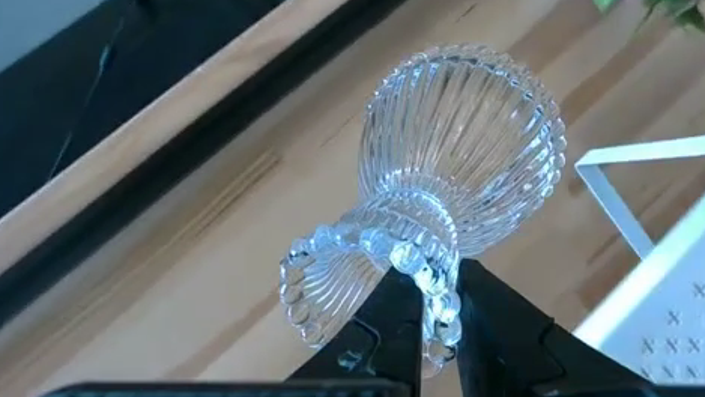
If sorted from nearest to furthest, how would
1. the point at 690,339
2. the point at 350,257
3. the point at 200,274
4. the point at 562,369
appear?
the point at 562,369, the point at 350,257, the point at 690,339, the point at 200,274

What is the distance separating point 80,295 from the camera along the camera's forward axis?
0.960ft

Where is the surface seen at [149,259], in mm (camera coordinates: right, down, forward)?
(-120, 36, 299)

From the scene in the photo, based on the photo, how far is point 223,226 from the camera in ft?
1.002

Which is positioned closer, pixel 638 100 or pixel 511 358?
pixel 511 358

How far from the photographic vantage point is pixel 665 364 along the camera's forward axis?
0.604 ft

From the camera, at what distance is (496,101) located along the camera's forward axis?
15.2 centimetres

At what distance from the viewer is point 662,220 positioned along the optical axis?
0.359 m

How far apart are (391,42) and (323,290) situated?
0.236m

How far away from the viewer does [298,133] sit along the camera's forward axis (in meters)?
0.312

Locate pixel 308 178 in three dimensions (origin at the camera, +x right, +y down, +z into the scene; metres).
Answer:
(-0.027, -0.013, 0.314)

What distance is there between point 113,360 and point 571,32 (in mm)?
373

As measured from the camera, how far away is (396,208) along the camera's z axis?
0.120m

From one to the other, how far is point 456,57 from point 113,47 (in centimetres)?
95.4

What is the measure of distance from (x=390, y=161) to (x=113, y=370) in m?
0.242

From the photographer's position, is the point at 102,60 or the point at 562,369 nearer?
the point at 562,369

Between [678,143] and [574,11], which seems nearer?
[678,143]

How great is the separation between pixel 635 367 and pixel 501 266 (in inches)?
6.14

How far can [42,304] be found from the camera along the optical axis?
28.9 centimetres

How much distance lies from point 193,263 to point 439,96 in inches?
8.22

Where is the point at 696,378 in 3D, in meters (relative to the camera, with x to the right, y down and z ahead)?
(0.142, 0.074, 0.187)

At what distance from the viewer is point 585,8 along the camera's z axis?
1.130ft

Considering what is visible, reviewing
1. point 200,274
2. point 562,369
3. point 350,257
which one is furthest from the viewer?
point 200,274
